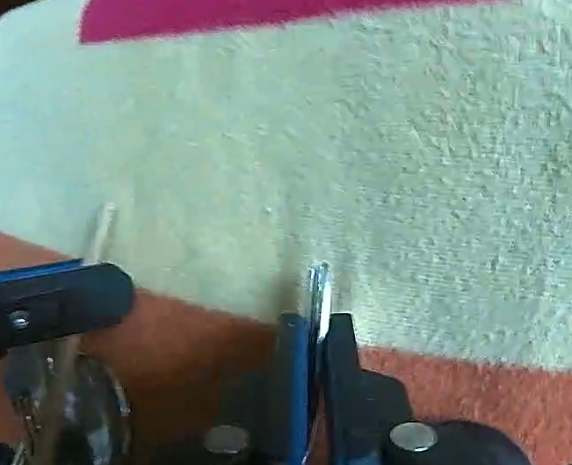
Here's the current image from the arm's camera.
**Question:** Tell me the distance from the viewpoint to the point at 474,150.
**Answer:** about 115 millimeters

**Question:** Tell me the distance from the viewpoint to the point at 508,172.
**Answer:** about 111 millimeters

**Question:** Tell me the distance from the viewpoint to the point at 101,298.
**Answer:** about 157 millimeters

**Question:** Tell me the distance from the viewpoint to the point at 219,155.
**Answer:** about 159 millimeters

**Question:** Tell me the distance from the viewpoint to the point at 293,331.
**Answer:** about 111 millimeters

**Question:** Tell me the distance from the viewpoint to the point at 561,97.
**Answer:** about 101 millimeters

